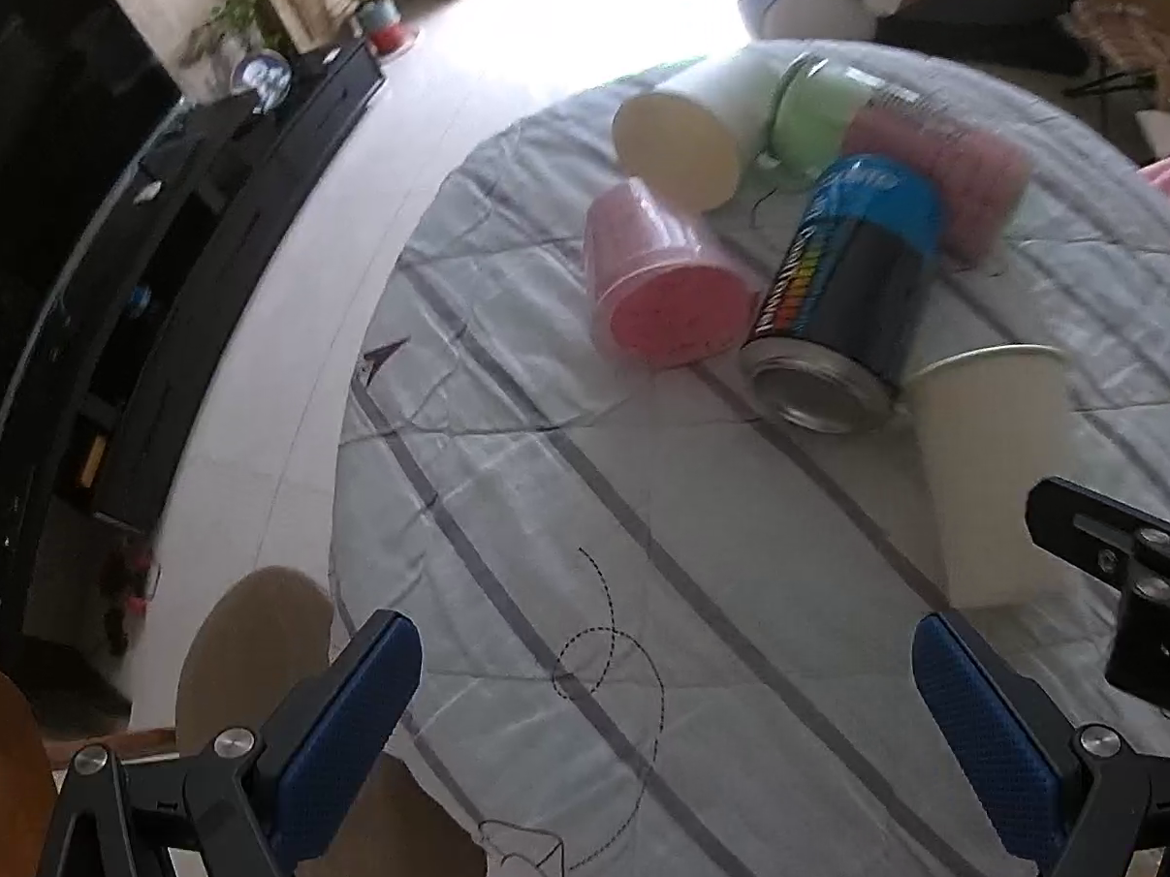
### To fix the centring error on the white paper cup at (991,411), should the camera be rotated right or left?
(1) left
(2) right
(2) right

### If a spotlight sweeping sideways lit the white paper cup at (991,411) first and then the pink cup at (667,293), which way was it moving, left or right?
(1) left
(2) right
(1) left

